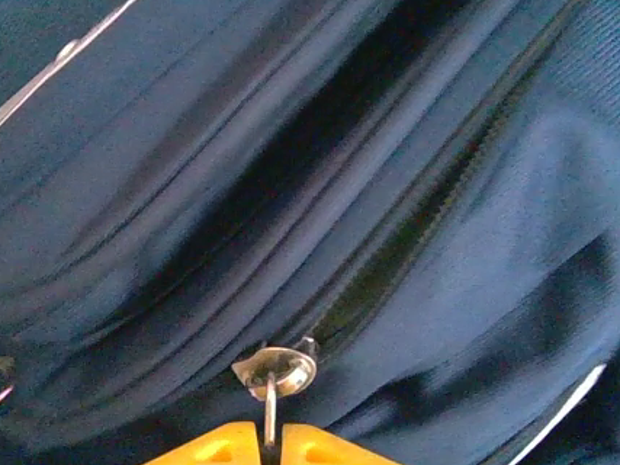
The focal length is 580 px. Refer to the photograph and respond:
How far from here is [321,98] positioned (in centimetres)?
10.5

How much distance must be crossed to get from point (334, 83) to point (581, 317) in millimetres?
62

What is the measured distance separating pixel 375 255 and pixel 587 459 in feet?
0.306

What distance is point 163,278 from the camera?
0.328 feet

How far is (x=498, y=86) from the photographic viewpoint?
9.7cm

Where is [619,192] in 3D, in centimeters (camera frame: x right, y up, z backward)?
(5.6, 0.7, -11.1)

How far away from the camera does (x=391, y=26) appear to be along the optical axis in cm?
10.6

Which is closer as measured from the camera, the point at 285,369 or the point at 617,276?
the point at 285,369

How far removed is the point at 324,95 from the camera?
0.105m

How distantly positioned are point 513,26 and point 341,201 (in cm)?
4.1

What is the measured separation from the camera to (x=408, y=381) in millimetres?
106

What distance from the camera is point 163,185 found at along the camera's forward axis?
9.8 centimetres

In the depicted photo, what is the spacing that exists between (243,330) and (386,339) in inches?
0.94

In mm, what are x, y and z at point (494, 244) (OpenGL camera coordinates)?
(32, -2, -103)

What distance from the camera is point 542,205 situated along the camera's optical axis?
10.6 centimetres

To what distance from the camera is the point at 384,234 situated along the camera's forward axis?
0.302 feet

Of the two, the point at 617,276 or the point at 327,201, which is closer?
the point at 327,201

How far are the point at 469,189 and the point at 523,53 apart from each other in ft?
0.080

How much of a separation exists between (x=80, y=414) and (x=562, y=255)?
9.1cm

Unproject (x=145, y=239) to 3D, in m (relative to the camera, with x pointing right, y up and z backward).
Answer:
(-0.028, -0.001, -0.097)
